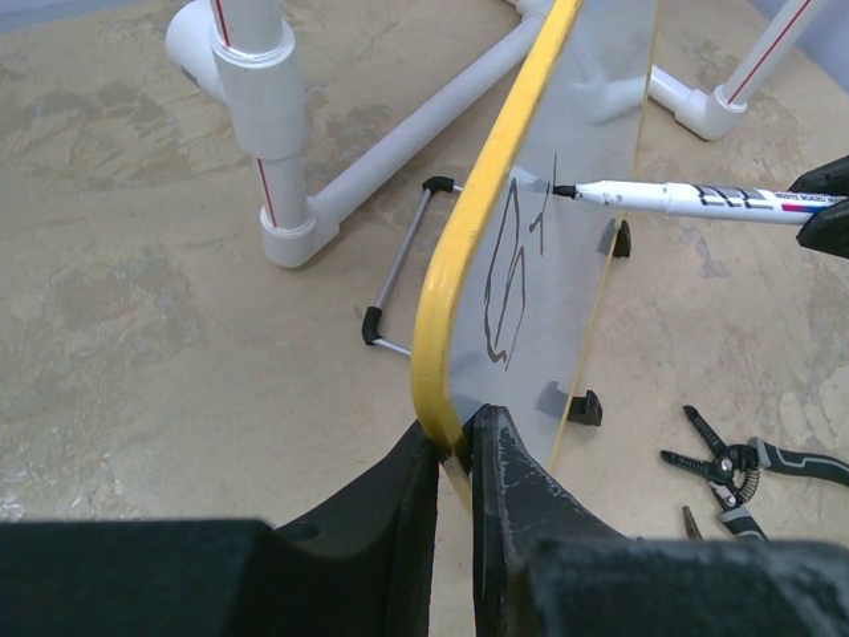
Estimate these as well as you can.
Query: If the hand keeps moving straight where it points, how far until the fingertips are level with the marker at column 681, row 199?
Result: 59 millimetres
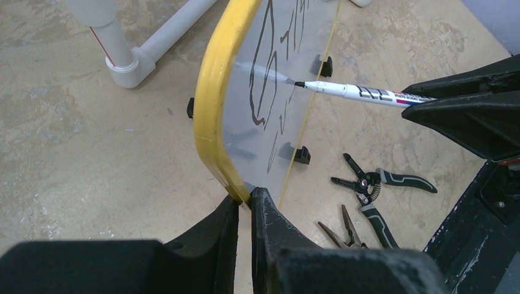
Query: If the hand keeps moving straight where it points, how far until the fingertips are level with the marker at column 378, row 96?
Result: 65 millimetres
